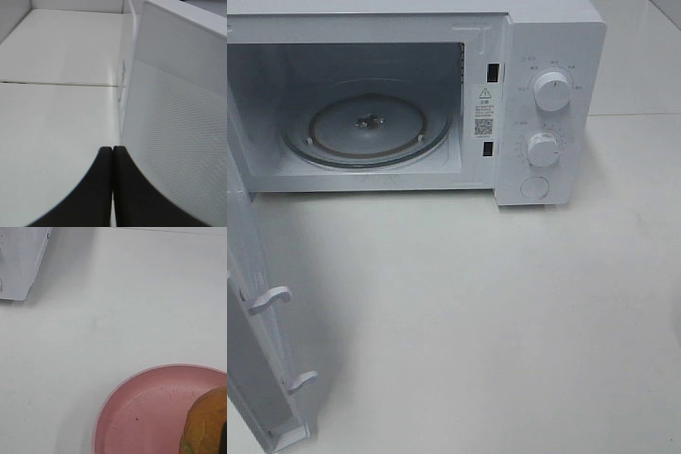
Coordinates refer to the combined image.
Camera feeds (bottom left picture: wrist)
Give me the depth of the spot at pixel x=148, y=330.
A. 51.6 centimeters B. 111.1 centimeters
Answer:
A. 51.6 centimeters
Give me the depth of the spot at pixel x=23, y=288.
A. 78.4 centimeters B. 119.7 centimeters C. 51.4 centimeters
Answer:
C. 51.4 centimeters
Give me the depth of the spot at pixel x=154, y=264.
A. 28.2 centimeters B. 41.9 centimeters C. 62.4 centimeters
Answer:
C. 62.4 centimeters
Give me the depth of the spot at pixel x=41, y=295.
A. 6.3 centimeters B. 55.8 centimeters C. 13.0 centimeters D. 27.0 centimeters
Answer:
B. 55.8 centimeters
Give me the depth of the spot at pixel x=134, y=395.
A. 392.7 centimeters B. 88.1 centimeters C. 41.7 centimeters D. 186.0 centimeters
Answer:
C. 41.7 centimeters
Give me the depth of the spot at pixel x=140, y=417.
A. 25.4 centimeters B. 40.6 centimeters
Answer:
B. 40.6 centimeters
